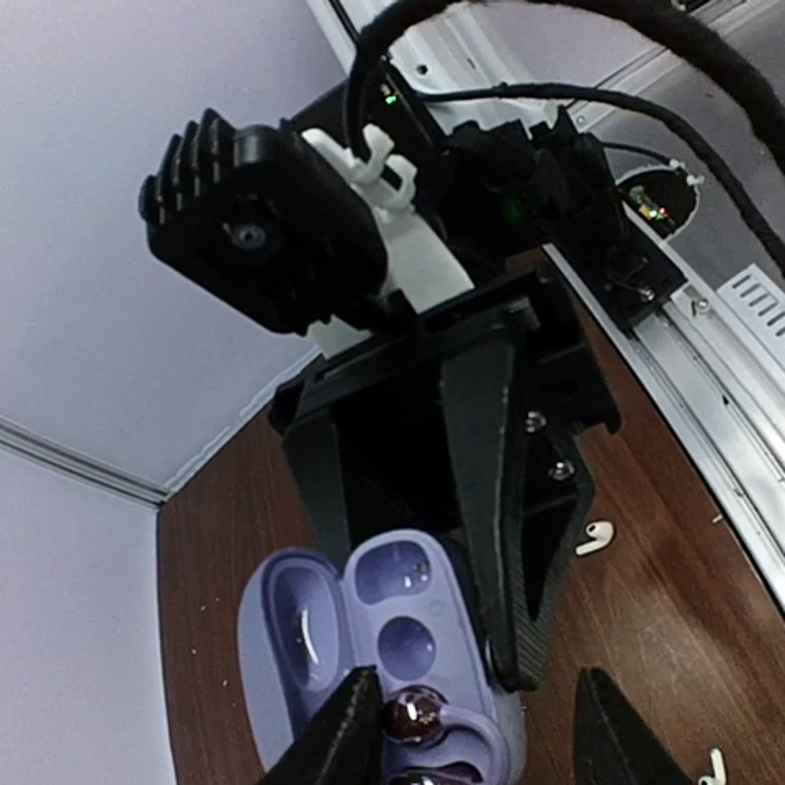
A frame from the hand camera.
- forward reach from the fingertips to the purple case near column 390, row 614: 0.6 in.
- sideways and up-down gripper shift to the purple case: Left 0.7 in, up 0.2 in.
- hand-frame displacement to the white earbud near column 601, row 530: Right 3.4 in, down 5.6 in, forward 9.4 in.
